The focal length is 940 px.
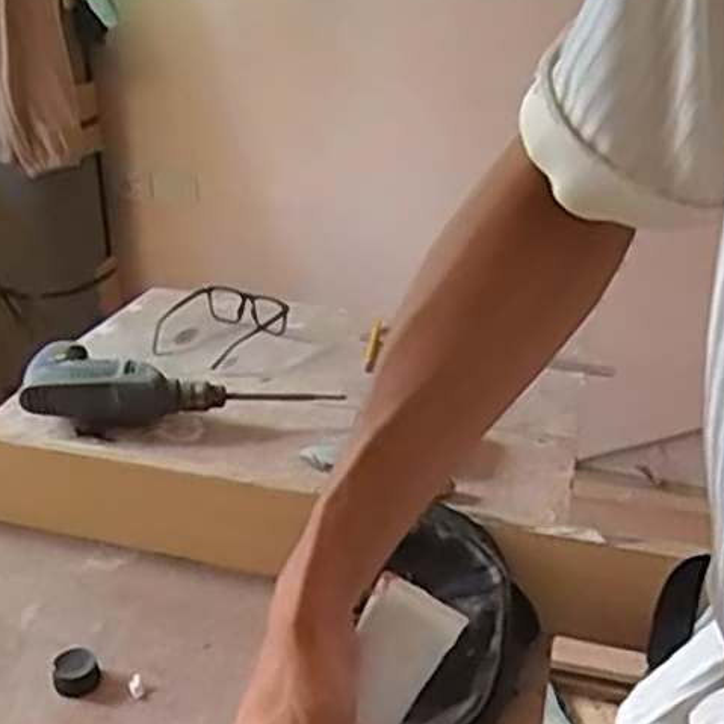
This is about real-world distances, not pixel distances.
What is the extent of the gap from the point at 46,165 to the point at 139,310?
0.963 m

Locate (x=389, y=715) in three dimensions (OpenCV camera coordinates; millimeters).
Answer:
(13, 177, 466)

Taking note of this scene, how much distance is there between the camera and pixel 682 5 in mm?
343

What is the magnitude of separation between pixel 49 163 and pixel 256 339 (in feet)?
3.603

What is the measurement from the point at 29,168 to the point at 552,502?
4.957 ft

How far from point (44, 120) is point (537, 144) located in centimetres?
166.1

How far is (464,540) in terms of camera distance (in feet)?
2.162

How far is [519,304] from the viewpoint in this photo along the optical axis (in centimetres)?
43.9

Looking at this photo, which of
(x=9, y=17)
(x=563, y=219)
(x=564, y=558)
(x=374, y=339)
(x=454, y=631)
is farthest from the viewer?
(x=9, y=17)

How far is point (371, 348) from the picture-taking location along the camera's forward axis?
110.3cm

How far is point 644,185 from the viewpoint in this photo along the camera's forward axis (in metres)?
0.388

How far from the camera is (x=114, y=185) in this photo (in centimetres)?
213.7

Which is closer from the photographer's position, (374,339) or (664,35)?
(664,35)

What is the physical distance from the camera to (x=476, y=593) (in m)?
0.640

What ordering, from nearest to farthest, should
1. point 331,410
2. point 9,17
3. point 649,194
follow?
point 649,194 → point 331,410 → point 9,17

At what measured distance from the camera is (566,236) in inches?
17.10

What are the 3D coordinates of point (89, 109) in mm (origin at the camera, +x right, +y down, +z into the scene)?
(-585, -540, 1980)

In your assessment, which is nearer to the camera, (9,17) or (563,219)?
(563,219)

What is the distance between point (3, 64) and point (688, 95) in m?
1.779

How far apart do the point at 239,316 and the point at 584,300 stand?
30.15 inches

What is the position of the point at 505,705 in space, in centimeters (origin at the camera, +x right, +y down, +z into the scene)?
(9.1, 22.1, 60.7)

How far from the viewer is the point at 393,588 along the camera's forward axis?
48.2 centimetres
